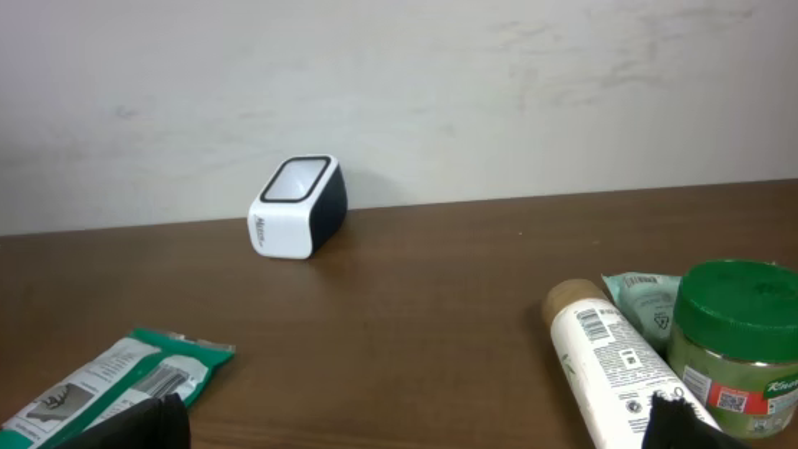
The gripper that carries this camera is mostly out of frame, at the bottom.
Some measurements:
**Question:** to reach the packet at pixel 156,364 do the jaws go right? (Y/N)
**Answer:** N

**Question:** I want to know the distance between the gripper fingertips and the barcode at pixel 590,323. Use m. Round it.
**Answer:** 0.24

**Question:** What is the depth gap between the gripper fingertips and the tube, along the approach direction only in m? Round it.
**Answer:** 0.14

**Question:** How much more must the gripper move forward for its fingers to be level with the green-lidded jar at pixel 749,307 in m? Round it.
**Answer:** 0.14

**Question:** In which lateral direction, left or right, does the green-lidded jar sit relative to the gripper?
**Answer:** right

**Question:** How far to go forward till I'm level with the packet at pixel 156,364 in m? Round it.
**Answer:** 0.25

**Question:** How much lateral travel brings the tool tip in line with the tube in m? Round it. Use signs: + is right.
**Answer:** +0.12

